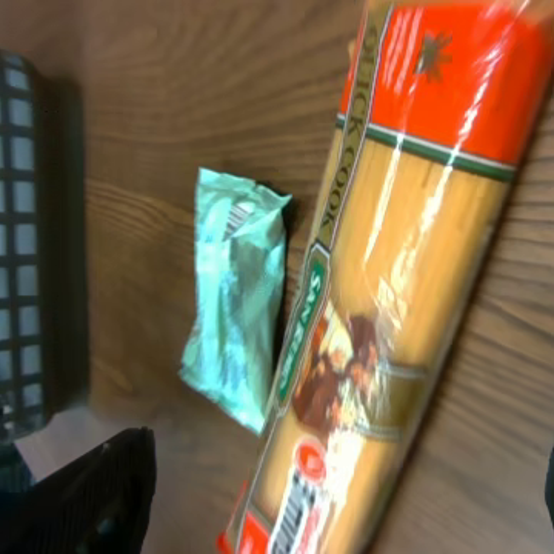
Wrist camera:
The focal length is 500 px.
What would the teal packet near x=239, y=256 measure tip to tip? I need it in metres. Return JSON.
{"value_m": 0.127}
Measure how far the long orange spaghetti pack near x=454, y=60 and the teal packet near x=239, y=256 are from each other. I need it in metres. Return JSON.
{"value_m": 0.144}
Let me know whether the teal packet near x=239, y=256 exceeds 0.024 metres in width. Return JSON.
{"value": true}
Who's farther from the camera here, the long orange spaghetti pack near x=454, y=60 or the teal packet near x=239, y=256? Return JSON.
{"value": "teal packet"}
